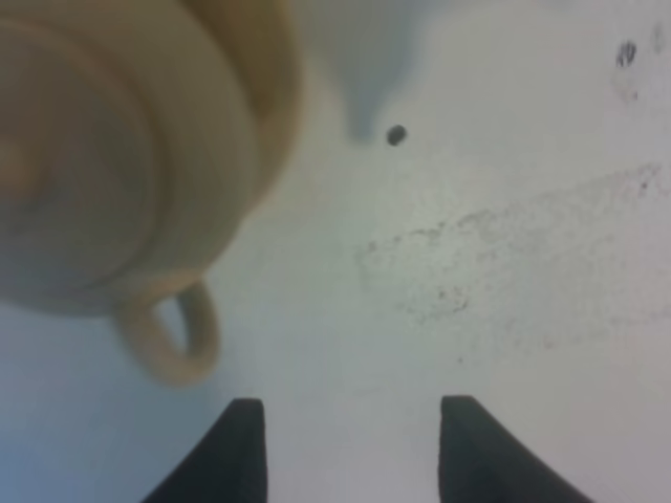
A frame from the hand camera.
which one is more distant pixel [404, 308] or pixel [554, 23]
pixel [404, 308]
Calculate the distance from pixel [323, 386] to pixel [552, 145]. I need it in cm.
11.9
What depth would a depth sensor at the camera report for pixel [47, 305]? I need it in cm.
16.1
